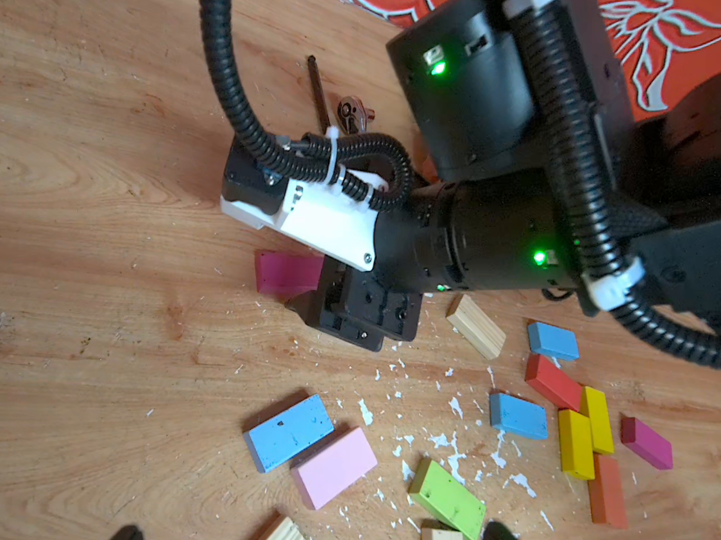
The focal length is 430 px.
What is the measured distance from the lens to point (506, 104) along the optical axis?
16.5cm

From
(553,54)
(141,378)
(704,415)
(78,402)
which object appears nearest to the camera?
(553,54)

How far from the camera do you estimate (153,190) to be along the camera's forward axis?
1.055 ft

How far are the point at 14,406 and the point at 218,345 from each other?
126 mm

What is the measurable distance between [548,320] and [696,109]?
1.230ft

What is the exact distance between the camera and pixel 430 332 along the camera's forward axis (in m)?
0.415

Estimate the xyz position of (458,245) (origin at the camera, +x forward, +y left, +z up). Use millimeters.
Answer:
(215, -46, 10)

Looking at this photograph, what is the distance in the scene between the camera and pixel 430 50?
6.41 inches

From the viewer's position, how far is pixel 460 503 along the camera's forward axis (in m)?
0.341

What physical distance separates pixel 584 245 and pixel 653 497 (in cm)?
45.3

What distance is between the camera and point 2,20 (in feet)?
1.019

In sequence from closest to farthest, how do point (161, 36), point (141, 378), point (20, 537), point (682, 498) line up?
point (20, 537) → point (141, 378) → point (161, 36) → point (682, 498)

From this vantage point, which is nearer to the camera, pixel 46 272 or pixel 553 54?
pixel 553 54

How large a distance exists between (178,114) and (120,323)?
0.181 metres

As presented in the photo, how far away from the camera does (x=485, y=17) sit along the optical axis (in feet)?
0.511

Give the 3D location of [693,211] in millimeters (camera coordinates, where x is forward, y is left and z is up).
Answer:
(158, -108, 17)

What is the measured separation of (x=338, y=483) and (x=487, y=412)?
17.8cm

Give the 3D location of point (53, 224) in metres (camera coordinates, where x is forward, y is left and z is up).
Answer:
(0.273, 0.209, 0.029)

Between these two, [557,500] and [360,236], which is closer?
[360,236]

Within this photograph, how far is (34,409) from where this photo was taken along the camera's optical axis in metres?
0.228

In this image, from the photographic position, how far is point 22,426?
0.221 meters

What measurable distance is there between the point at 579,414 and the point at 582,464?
4.7 centimetres

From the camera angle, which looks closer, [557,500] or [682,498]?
[557,500]
